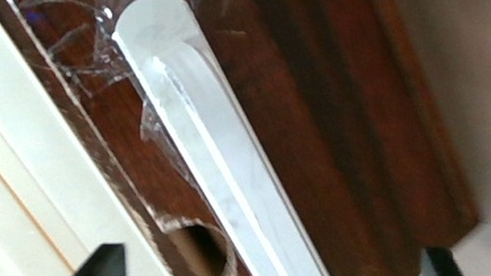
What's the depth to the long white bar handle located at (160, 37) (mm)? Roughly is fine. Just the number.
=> 244
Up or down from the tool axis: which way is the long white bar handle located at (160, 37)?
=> up
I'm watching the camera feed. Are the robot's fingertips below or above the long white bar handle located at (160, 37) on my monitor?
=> below
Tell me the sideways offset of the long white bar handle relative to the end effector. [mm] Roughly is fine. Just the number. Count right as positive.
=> -58
